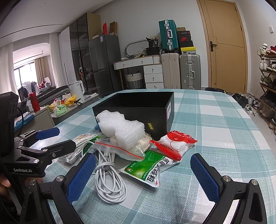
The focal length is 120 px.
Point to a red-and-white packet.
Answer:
(175,142)

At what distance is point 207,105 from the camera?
361 millimetres

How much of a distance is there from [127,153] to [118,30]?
2.938m

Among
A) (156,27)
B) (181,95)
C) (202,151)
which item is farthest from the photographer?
(156,27)

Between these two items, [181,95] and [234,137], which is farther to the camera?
[181,95]

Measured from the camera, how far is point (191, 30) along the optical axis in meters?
1.672

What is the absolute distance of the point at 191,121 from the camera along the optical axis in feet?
0.922

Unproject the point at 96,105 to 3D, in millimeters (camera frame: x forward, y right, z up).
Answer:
(277, -105, 17)

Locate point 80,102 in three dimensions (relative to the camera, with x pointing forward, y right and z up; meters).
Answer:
(1.017, -0.558, 0.096)

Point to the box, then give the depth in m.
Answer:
[138,108], 0.217 m

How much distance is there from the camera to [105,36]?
6.512 ft

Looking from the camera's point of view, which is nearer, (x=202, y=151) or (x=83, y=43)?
(x=202, y=151)

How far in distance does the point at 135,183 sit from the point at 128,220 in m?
0.061

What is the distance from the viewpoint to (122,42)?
7.690 feet

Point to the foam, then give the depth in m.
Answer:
(123,129), 0.151 m

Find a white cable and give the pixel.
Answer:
[108, 178]

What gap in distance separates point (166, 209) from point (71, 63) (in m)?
3.549

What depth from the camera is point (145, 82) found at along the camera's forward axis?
2109 millimetres

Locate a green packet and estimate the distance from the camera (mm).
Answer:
[149, 169], 145 mm

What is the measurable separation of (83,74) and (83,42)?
88.8 cm

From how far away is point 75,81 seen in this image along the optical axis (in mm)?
2869

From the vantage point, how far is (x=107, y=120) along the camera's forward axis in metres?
0.177
